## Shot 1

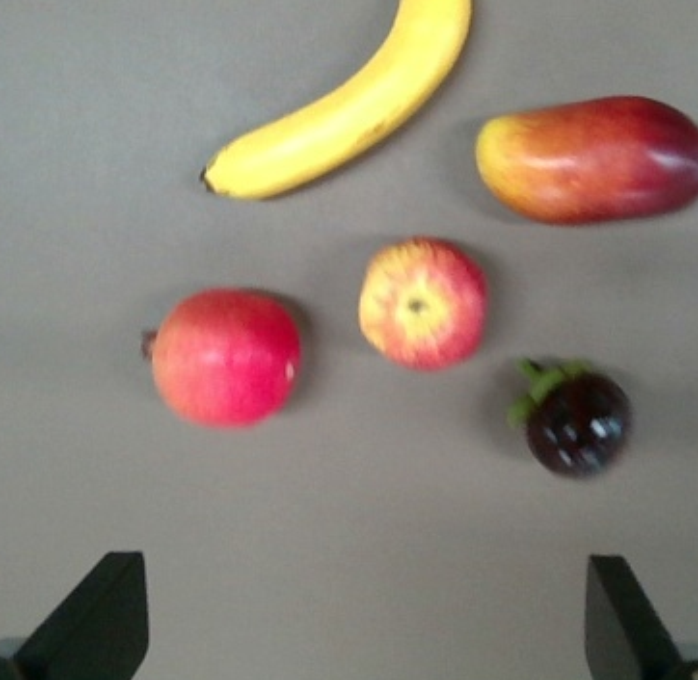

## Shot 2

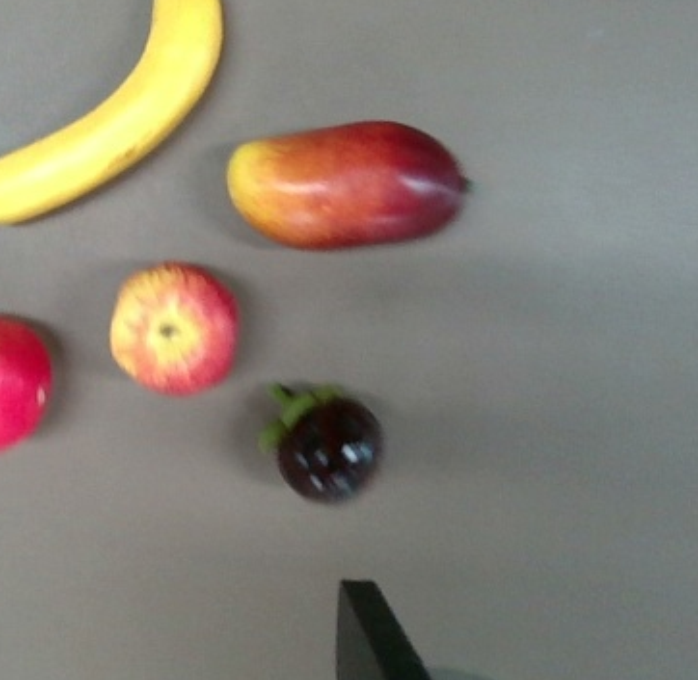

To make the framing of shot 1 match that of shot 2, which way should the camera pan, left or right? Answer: right
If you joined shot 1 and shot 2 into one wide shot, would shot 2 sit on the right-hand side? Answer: yes
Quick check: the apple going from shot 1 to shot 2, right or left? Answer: left
